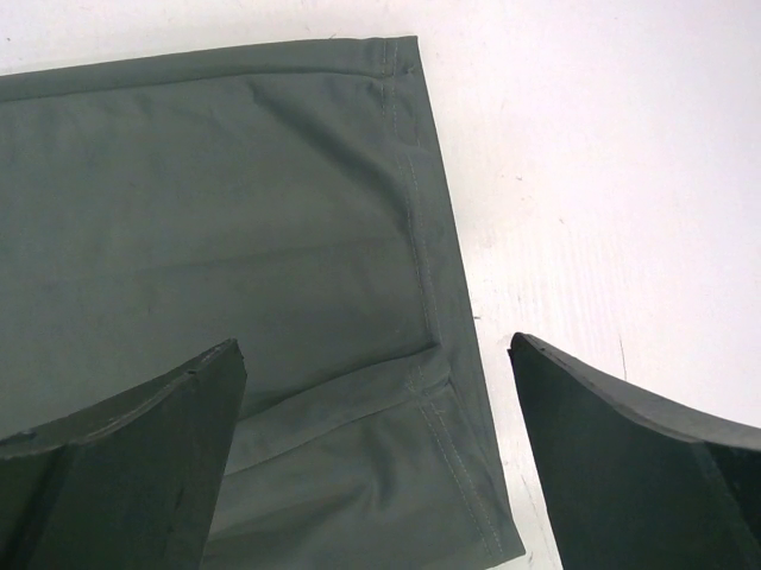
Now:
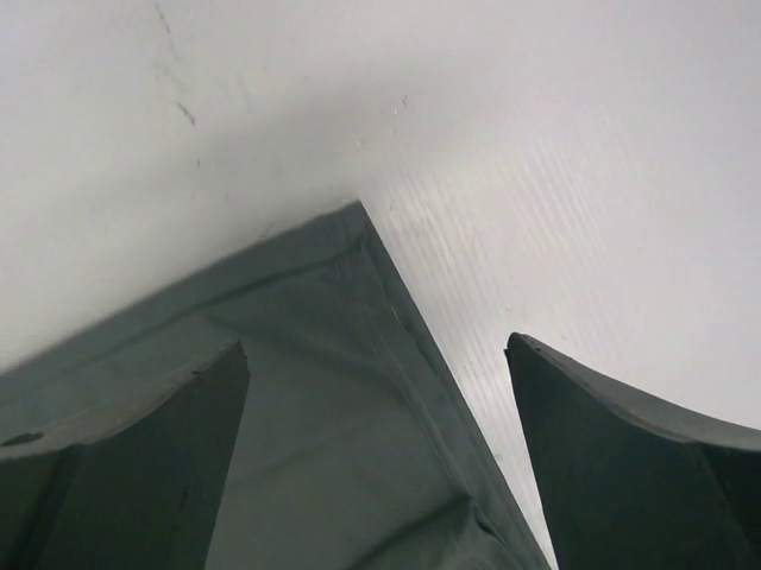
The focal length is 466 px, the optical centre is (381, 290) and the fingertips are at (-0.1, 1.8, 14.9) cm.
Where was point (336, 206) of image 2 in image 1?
[395, 34]
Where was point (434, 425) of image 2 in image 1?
[426, 258]
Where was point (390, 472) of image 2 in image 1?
[371, 294]
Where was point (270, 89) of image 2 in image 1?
out of view
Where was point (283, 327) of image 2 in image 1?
[317, 118]
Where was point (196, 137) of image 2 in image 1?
out of view
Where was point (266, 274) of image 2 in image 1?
[317, 67]
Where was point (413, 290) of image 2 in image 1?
[439, 130]
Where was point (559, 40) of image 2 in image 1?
out of view
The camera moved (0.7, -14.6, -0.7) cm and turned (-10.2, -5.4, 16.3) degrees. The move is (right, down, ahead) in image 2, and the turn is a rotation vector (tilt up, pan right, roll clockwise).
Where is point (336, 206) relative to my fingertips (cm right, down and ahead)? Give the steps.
In image 1: (395, 34)
Lens distortion: small
With the camera's turn undone = (395, 34) rotated by (10.2, 5.4, -16.3) degrees = (349, -85)
Shift in y = -85 − 206 = -291 px
Pixels from centre = -85 − 290 = -375 px
Depth = (focal length × move down − pixels from centre × move ahead) / shift = (466 × (-14.6) − (-375) × (-0.7)) / (-291) = (-6803.6 − 262.5) / (-291) = -7066.1 / (-291) = 24.3 cm
Right of the camera = (x − centre x) × depth / focal length = (336 − 381) × 24.3 / 466 = -2.3 cm
Down from the camera = (y − centre y) × depth / focal length = (206 − 290) × 24.3 / 466 = -4.4 cm
Offset = (right, down, depth) − fingertips = (-2.3, -4.4, 24.3) − (-0.1, 1.8, 14.9) = (-2.2, -6.2, 9.4) cm
Would the fingertips close on that exact spot? no
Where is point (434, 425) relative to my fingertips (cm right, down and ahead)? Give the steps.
In image 1: (426, 258)
Lens distortion: small
With the camera's turn undone = (426, 258) rotated by (10.2, 5.4, -16.3) degrees = (449, 154)
Shift in y = 154 − 425 = -271 px
Pixels from centre = 154 − 290 = -136 px
Depth = (focal length × move down − pixels from centre × move ahead) / shift = (466 × (-14.6) − (-136) × (-0.7)) / (-271) = (-6803.6 − 95.2) / (-271) = -6898.8 / (-271) = 25.5 cm
Right of the camera = (x − centre x) × depth / focal length = (434 − 381) × 25.5 / 466 = 2.9 cm
Down from the camera = (y − centre y) × depth / focal length = (425 − 290) × 25.5 / 466 = 7.4 cm
Offset = (right, down, depth) − fingertips = (2.9, 7.4, 25.5) − (-0.1, 1.8, 14.9) = (3.0, 5.6, 10.6) cm
Would the fingertips close on that exact spot? no
